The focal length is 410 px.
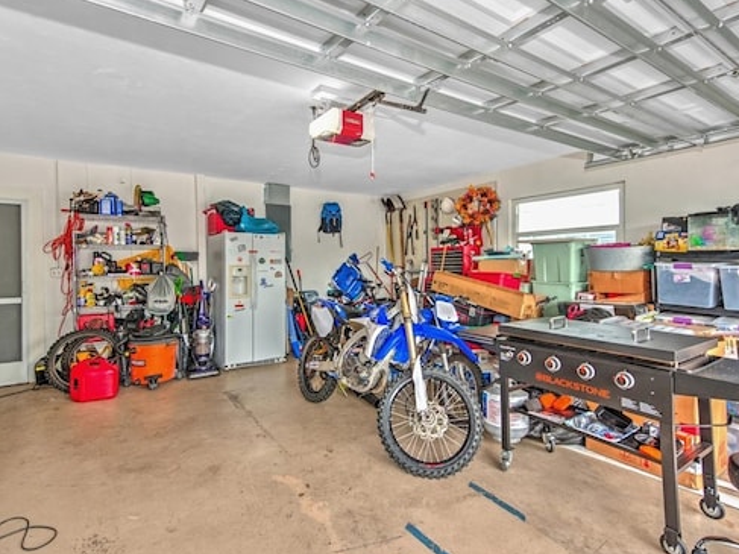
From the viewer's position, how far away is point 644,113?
2855 mm

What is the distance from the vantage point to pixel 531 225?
16.2 ft

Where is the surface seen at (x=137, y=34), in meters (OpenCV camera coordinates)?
(-1.17, -1.23, 1.99)

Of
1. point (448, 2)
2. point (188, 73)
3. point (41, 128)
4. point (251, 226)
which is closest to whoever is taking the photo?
point (448, 2)

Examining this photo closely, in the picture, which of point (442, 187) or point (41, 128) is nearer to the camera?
point (41, 128)

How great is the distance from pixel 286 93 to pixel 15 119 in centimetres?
230

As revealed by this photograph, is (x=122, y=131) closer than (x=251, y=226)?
Yes

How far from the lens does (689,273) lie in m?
3.16

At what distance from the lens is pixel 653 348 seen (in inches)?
72.8

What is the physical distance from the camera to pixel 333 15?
5.44 ft

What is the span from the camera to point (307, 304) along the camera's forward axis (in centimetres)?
542

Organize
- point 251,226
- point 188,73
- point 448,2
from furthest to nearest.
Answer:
point 251,226, point 188,73, point 448,2

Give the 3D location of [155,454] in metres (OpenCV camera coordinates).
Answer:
(-1.50, 1.23, 2.84)

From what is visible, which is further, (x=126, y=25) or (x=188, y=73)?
(x=188, y=73)

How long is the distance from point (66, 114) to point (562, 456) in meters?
4.39

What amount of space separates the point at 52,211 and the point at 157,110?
8.61 ft

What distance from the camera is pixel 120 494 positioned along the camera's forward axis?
236 cm

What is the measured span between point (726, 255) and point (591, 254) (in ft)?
3.04

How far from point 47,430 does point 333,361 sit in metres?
2.34

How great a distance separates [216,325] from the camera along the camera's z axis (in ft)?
17.2

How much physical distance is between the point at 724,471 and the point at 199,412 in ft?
12.5

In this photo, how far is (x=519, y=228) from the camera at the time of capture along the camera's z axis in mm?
5044

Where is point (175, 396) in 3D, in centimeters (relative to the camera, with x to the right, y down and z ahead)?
(-196, 120, 408)
